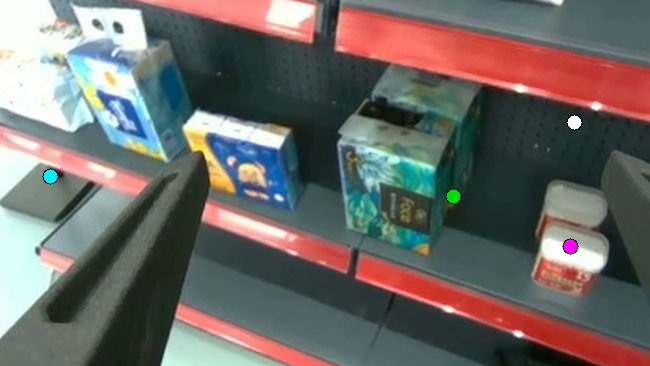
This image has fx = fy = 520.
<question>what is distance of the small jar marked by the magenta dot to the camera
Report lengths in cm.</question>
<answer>Approximately 63.6 centimeters.</answer>
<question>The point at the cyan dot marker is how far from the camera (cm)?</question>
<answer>Approximately 147.2 centimeters.</answer>
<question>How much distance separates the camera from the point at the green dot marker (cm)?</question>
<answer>Approximately 74.8 centimeters.</answer>
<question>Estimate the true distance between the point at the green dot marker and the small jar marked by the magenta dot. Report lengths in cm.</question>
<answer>Approximately 17.7 centimeters.</answer>
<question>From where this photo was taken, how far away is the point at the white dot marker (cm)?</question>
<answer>Approximately 73.5 centimeters.</answer>
